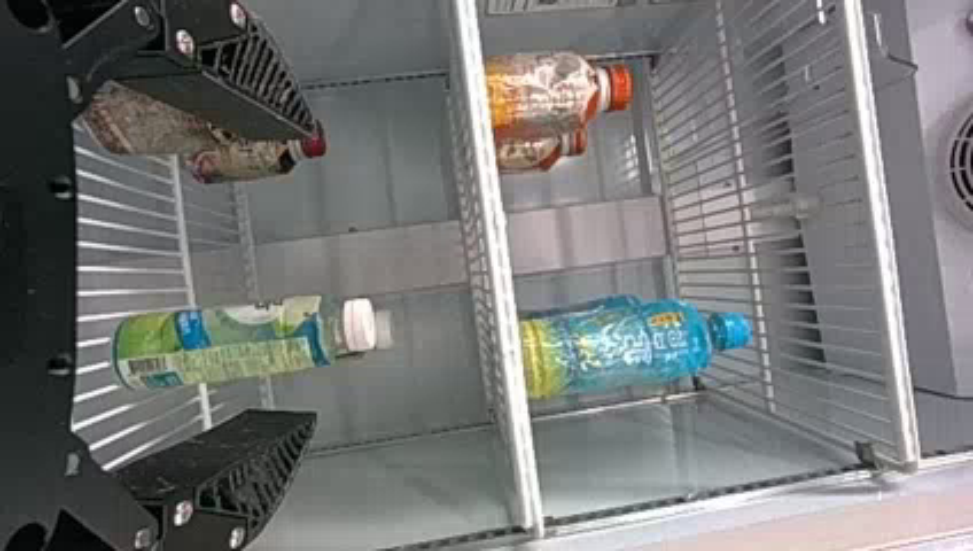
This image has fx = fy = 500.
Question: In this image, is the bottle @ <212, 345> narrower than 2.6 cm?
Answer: No

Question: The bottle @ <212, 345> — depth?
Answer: Around 36 cm

